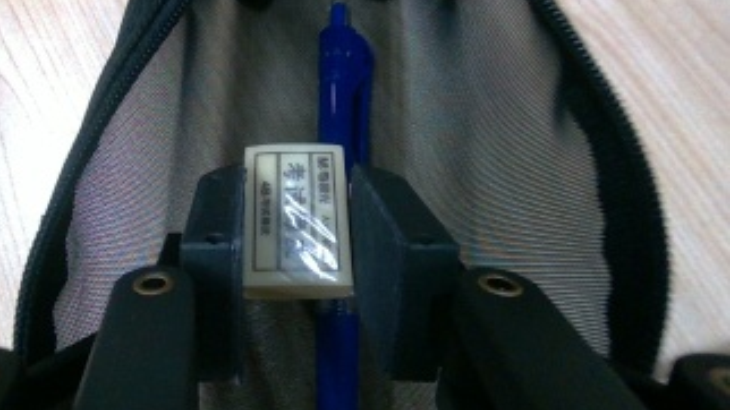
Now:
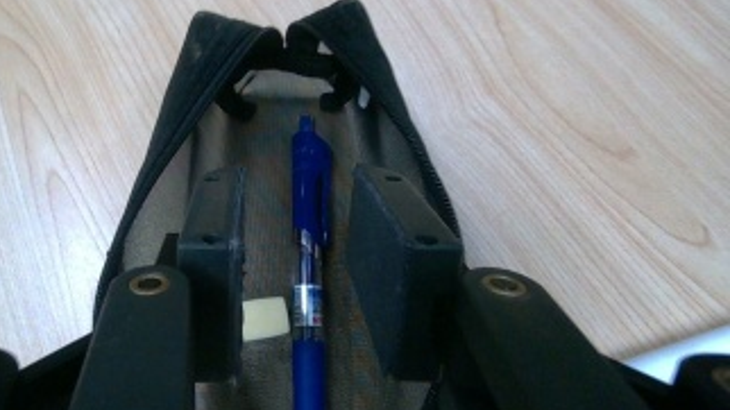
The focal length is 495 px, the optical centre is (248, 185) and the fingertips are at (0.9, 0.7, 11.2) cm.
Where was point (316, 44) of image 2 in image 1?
out of view
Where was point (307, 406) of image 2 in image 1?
[337, 398]
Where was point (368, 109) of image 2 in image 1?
out of view
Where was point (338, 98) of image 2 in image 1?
out of view
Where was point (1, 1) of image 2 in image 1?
out of view
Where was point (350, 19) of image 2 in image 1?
out of view
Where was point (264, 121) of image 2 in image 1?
[285, 9]
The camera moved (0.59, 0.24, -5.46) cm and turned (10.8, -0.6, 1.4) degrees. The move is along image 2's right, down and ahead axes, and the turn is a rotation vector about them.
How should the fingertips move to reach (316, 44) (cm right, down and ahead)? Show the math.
Same point in image 1: out of view, so can't triangulate
Estimated depth ≈ 18.7 cm
Right of the camera = (x − centre x) × depth ÷ focal length = (316 − 248) × 18.7 ÷ 495 = 2.6 cm
Down from the camera = (y − centre y) × depth ÷ focal length = (44 − 185) × 18.7 ÷ 495 = -5.3 cm
From the fingertips = (right, down, depth) − fingertips = (2.6, -5.3, 18.7) − (0.9, 0.7, 11.2) = (1.7, -6.0, 7.5) cm
If I closed now, would that point be between the fingertips? no
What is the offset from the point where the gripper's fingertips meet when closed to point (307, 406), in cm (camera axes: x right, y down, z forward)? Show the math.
Same point in image 1: (337, 398)
Lens distortion: small
With the camera's turn undone = (337, 398) rotated by (-10.8, 0.6, -1.4) degrees = (359, 518)
Disparity in y = 518 − 406 = 112 px
Pixels from centre = 518 − 185 = 333 px
Depth = (focal length × move down − pixels from centre × move ahead) ÷ disparity = (495 × 0.24 − 333 × (-5.46)) ÷ 112 = (118.8 − (-1818.18)) ÷ 112 = 1936.98 ÷ 112 = 17.3 cm
Right of the camera = (x − centre x) × depth ÷ focal length = (307 − 248) × 17.3 ÷ 495 = 2.1 cm
Down from the camera = (y − centre y) × depth ÷ focal length = (406 − 185) × 17.3 ÷ 495 = 7.7 cm
From the fingertips = (right, down, depth) − fingertips = (2.1, 7.7, 17.3) − (0.9, 0.7, 11.2) = (1.2, 7.0, 6.1) cm
If I closed now, would that point be between the fingertips? no
